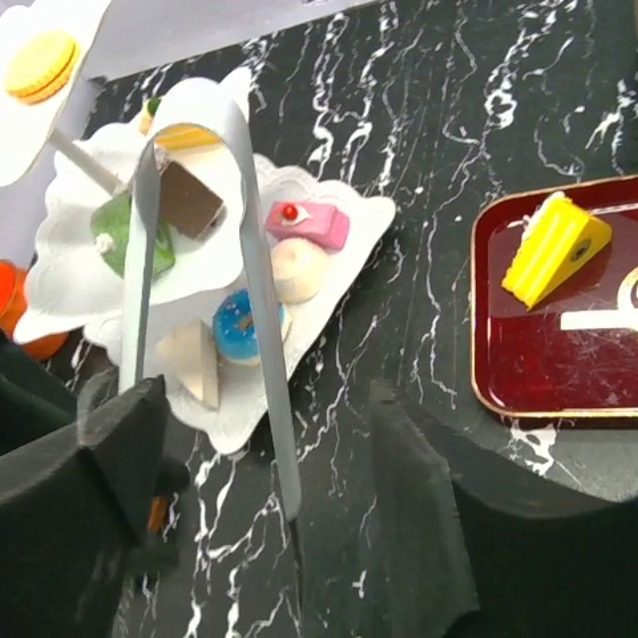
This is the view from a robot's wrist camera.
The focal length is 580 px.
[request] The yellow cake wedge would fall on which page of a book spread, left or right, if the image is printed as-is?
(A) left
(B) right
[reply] B
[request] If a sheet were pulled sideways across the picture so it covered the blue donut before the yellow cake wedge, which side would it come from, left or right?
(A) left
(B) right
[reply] A
